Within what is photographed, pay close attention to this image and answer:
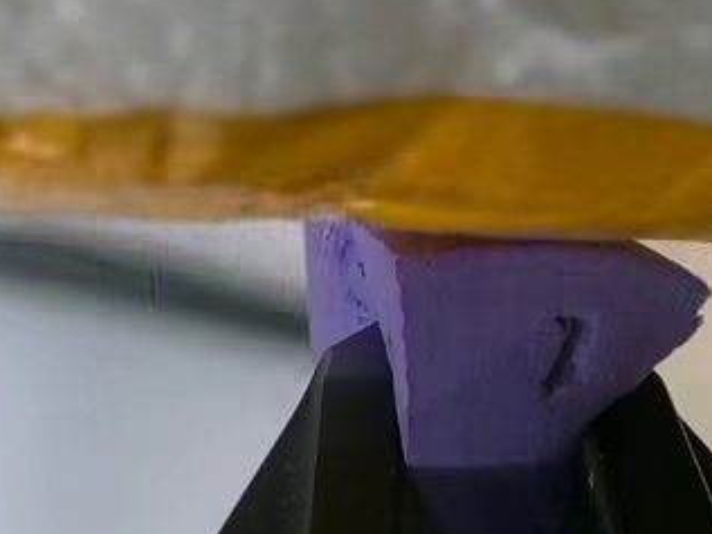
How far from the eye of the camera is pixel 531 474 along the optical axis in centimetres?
7.3

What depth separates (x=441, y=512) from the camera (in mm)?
74

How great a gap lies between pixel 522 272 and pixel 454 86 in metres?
0.015

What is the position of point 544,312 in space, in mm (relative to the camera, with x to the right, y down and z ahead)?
(14, 3, 64)

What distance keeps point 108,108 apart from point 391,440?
0.032m

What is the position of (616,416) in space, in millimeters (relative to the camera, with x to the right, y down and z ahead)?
(21, 12, 71)

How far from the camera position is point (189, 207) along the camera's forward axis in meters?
0.064

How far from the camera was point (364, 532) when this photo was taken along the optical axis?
2.43 inches

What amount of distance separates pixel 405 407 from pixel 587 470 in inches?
0.62

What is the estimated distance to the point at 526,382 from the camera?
67 millimetres

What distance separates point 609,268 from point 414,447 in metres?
0.021

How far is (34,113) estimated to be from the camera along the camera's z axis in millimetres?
57

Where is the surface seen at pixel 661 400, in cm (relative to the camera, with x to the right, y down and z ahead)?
(2.5, 1.1, 7.3)

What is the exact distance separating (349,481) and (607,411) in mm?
22

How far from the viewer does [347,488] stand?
2.53 inches

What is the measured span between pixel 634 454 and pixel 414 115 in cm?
3.3

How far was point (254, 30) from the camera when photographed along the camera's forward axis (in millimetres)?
52

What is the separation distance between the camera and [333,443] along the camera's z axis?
6.7 centimetres
